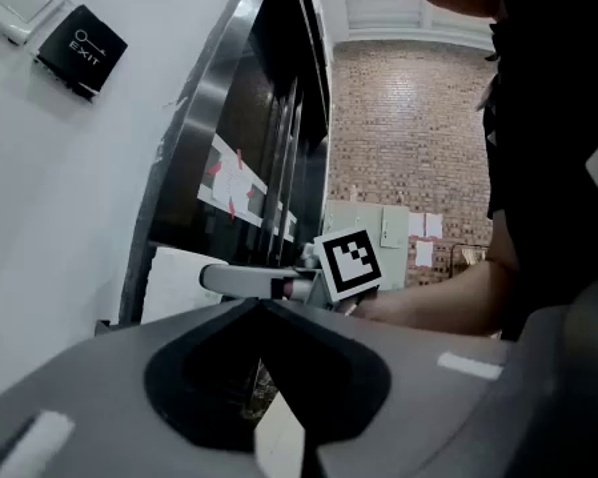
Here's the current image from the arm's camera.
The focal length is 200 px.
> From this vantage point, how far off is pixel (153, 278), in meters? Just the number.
0.214
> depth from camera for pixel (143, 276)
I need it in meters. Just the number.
0.221
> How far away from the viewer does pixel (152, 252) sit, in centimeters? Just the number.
23.0
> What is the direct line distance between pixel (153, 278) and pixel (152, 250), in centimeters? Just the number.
4.2
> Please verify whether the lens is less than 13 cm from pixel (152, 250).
no
